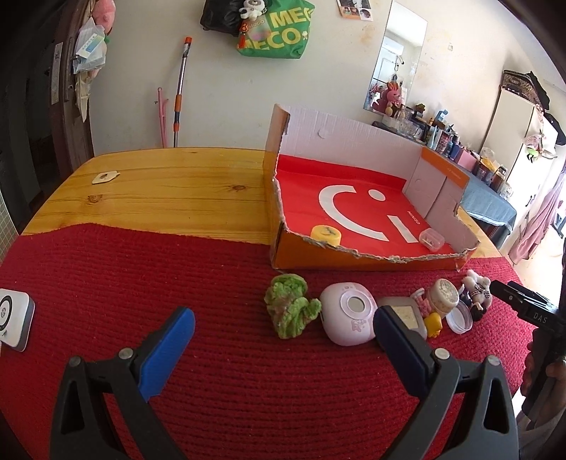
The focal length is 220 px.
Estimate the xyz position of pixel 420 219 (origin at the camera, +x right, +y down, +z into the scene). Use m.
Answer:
(0.229, -0.045, 0.311)

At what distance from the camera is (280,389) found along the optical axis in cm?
11.7

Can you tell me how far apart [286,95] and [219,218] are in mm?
1098

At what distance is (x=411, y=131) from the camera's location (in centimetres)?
103.0

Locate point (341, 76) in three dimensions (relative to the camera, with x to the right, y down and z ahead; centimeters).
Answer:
(32.5, -95.3, 91.7)

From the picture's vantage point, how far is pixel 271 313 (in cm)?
13.9

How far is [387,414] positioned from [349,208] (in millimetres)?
251

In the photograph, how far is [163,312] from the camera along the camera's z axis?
13.8cm

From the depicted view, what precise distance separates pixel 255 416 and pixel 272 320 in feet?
0.217

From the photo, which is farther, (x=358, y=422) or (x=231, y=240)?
(x=231, y=240)

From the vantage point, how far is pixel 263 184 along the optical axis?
11.98 inches

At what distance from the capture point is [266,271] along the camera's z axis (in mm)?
185

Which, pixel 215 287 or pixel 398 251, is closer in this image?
pixel 215 287

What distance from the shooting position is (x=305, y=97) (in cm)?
100.5

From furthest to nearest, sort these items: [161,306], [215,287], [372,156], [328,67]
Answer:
[328,67] > [372,156] > [215,287] > [161,306]

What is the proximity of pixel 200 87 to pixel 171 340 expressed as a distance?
1259 mm

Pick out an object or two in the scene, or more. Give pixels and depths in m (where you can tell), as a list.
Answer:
- pink round case [348, 312]: 0.141 m
- clear small container [431, 240]
- orange cardboard box [357, 260]: 0.166 m
- yellow cap [325, 234]: 0.201 m
- wall [259, 88]: 0.940 m
- green knitted toy [290, 310]: 0.132 m

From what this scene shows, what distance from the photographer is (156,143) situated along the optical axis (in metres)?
1.044
